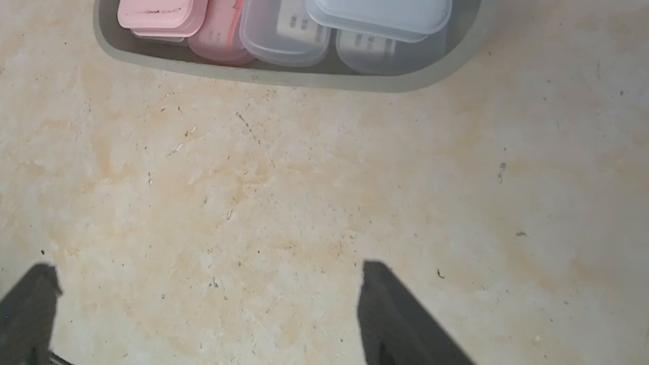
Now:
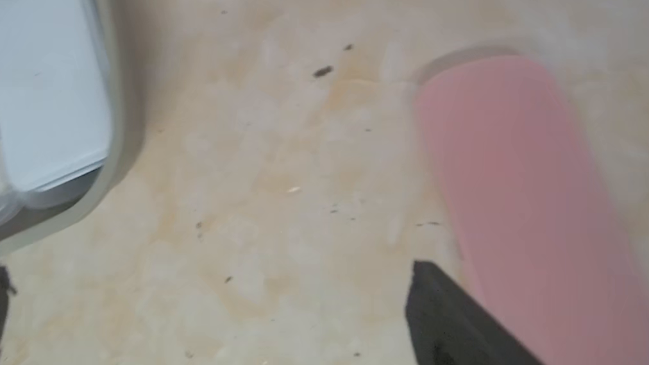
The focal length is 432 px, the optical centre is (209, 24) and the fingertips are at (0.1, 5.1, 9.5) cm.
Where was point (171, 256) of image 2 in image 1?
[455, 177]
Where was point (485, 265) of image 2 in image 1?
out of view
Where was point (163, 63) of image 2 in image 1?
out of view
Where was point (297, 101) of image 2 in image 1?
out of view
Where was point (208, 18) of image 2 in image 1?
out of view
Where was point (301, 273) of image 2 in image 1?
[630, 279]
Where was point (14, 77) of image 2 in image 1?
out of view
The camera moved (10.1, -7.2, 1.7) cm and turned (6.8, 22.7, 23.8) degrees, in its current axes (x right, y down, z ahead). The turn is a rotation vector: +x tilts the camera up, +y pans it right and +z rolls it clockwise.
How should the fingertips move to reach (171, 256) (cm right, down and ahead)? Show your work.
Same point in image 1: (455, 177)
Lens distortion: small
Without the rotation = (455, 177) rotated by (-6.8, -22.7, -23.8) degrees = (314, 140)
Shift in x = 314 − 171 = 143 px
Pixels from centre = 314 − 209 = 105 px
Depth = (focal length × move right − pixels from centre × move ahead) ÷ shift = (432 × 10.1 − 105 × 1.7) ÷ 143 = (4363.2 − 178.5) ÷ 143 = 4184.7 ÷ 143 = 29.3 cm
Right of the camera ≈ -2.6 cm
Down from the camera ≈ 14.6 cm
From the fingertips = (right, down, depth) − fingertips = (-2.6, 14.6, 29.3) − (0.1, 5.1, 9.5) = (-2.7, 9.5, 19.8) cm
Between the fingers? no
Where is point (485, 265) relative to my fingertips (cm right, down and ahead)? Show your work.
Same point in image 1: out of view, so can't triangulate
Estimated depth ≈ 24.3 cm
Right of the camera ≈ 15.6 cm
Down from the camera ≈ 12.7 cm
From the fingertips = (right, down, depth) − fingertips = (15.6, 12.7, 24.3) − (0.1, 5.1, 9.5) = (15.5, 7.6, 14.8) cm
Between the fingers? no
